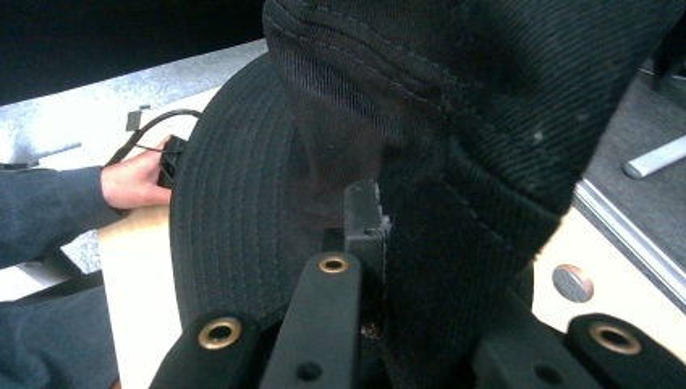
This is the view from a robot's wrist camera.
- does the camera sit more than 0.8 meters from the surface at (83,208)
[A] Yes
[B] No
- B
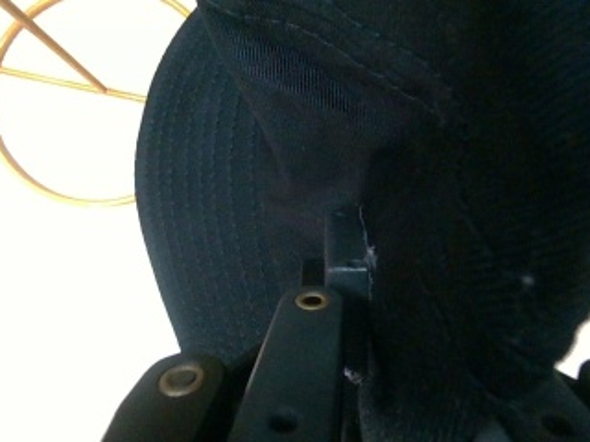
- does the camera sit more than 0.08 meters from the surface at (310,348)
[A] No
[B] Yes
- A
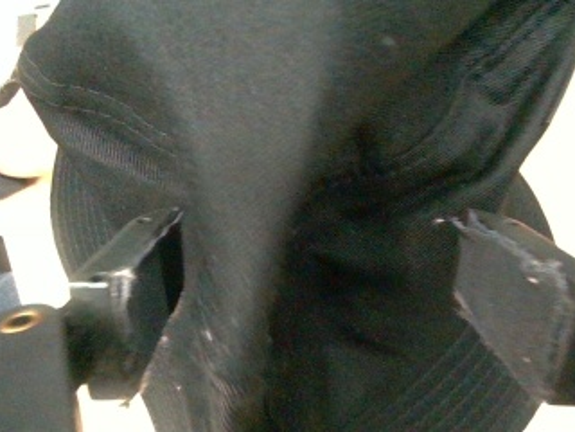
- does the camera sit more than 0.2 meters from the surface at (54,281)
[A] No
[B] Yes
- B
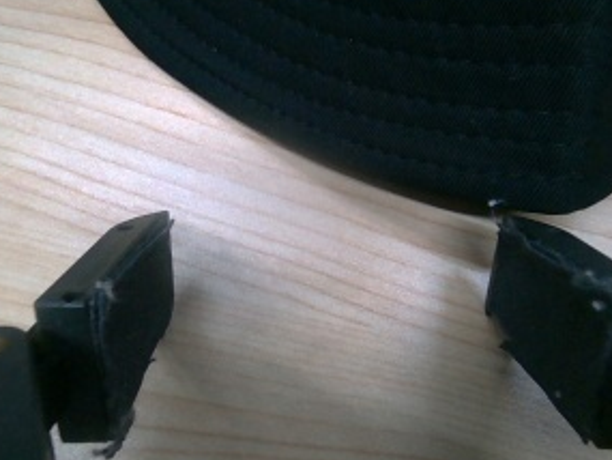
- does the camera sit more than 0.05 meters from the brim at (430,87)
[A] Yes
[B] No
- A
